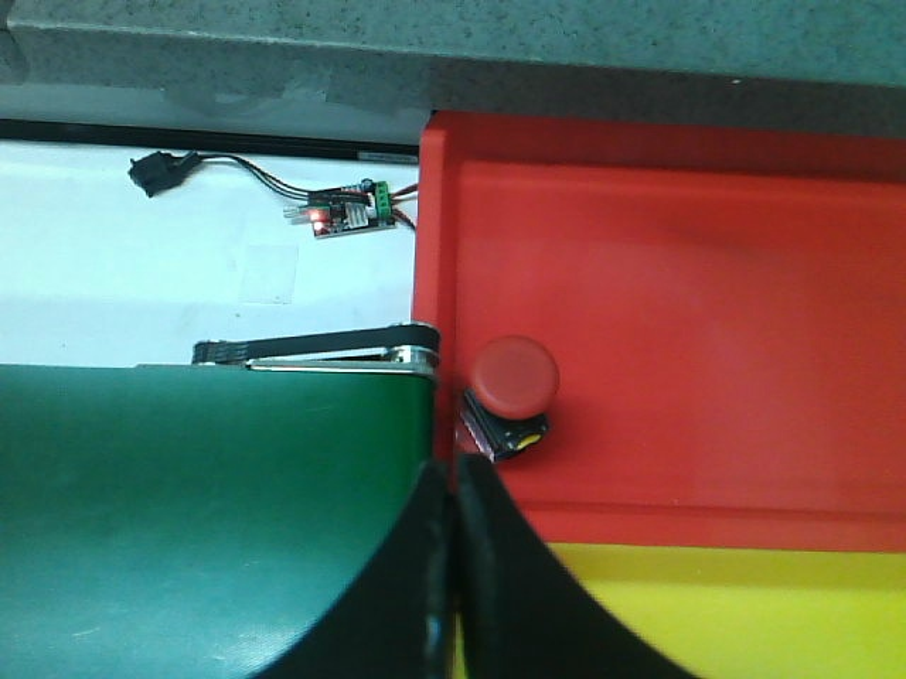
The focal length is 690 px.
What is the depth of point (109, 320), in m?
0.386
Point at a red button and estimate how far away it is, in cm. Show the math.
Pixel: (514, 371)
Edges: (477, 358), (552, 396)
Apparent span = sqrt((552 - 477)^2 + (396 - 358)^2) = 84 px
Physical span: about 3.5 cm
Distance = focal length * physical span / apparent span = 690 * 3.5 / 84 = 28.8 cm
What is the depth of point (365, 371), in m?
0.301
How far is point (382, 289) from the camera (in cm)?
40.4
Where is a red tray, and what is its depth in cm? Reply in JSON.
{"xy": [709, 276], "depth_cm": 40.8}
